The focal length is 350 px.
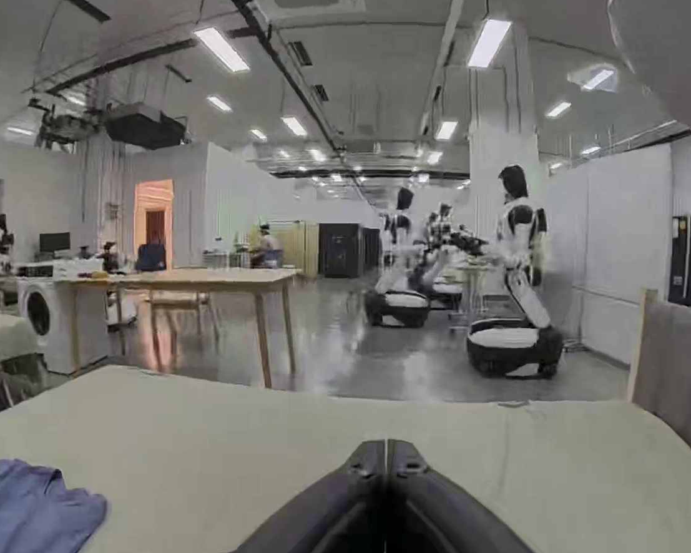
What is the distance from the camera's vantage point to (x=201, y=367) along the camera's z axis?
2.617m

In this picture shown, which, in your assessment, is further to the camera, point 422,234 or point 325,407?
point 422,234

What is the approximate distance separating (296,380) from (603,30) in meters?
7.163

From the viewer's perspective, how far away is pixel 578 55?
5.076 meters

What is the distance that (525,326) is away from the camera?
234.1 cm

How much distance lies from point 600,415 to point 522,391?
1343mm

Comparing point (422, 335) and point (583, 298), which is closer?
point (583, 298)

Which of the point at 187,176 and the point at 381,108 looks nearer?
the point at 187,176

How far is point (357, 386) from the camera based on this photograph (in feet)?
7.467

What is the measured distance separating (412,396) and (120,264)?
347.8 cm

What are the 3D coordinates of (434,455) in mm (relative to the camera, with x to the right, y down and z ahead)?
(196, 411, 725)

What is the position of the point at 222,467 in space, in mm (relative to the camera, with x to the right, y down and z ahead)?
(-279, 410, 676)

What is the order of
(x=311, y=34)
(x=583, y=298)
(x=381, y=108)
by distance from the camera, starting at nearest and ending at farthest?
(x=583, y=298) < (x=311, y=34) < (x=381, y=108)

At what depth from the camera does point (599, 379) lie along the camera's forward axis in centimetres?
203.9

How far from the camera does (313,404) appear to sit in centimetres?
101.7

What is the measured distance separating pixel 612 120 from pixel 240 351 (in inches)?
388.69

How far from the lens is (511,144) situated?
5.256 metres

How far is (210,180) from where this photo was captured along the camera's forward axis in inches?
272.64

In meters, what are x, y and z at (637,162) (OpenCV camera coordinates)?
(2.185, -0.917, 1.989)

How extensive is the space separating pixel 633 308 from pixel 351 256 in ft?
21.607

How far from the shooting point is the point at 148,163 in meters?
7.016

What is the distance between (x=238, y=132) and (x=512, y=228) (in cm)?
791.3

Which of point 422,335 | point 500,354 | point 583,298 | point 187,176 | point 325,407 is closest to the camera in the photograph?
point 325,407
